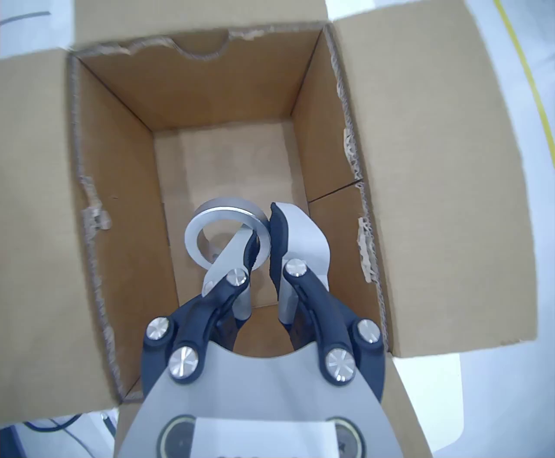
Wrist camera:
Prompt: How far are the spot at pixel (334,24) and the bare box floor at (225,164) from each other (metres)? Reply in plain English.
Response: A string stretched from the spot at pixel (334,24) to the bare box floor at (225,164) would measure 0.217 meters.

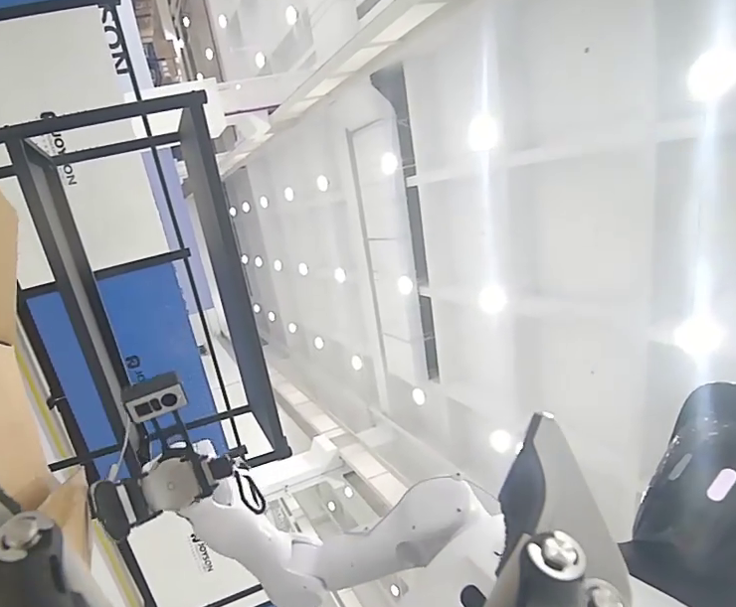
Prompt: How far are the spot at pixel (477,292) and the spot at pixel (409,437) from each other (metres)? Reply in plain English.
Response: A string stretched from the spot at pixel (477,292) to the spot at pixel (409,437) would measure 2.105 meters.

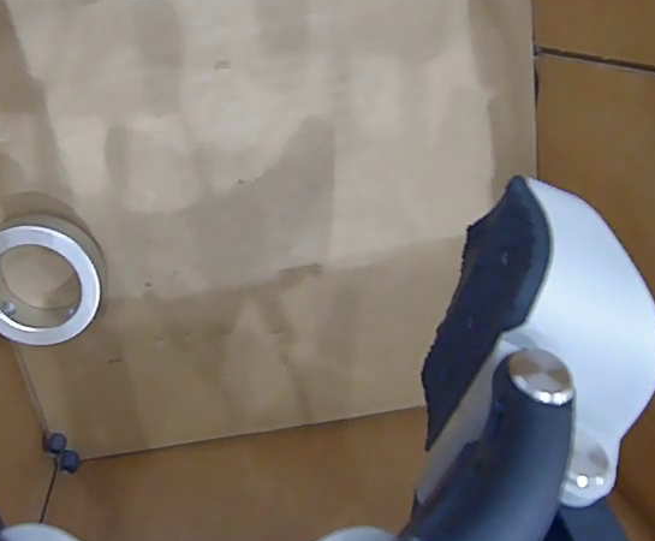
Prompt: How far are the spot at pixel (91,463) and the spot at pixel (209,179) from each other (metres)? Reply in plain English.
Response: A string stretched from the spot at pixel (91,463) to the spot at pixel (209,179) would measure 0.146 meters.

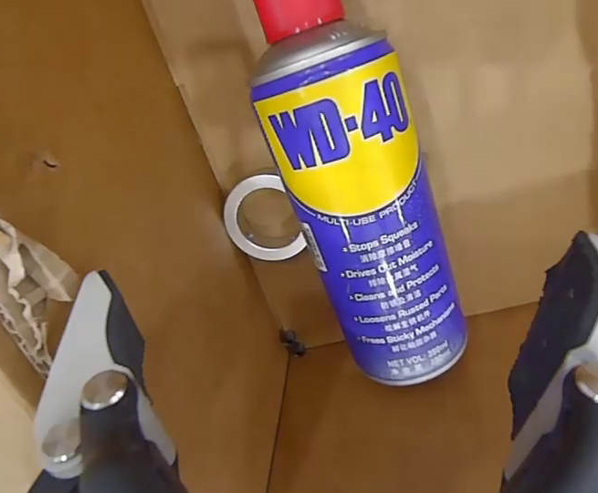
Prompt: How far are the spot at pixel (120,21) and the spray can at (356,193) from each other (metres)? Reply in plain English.
Response: A string stretched from the spot at pixel (120,21) to the spray can at (356,193) would measure 0.123 meters.

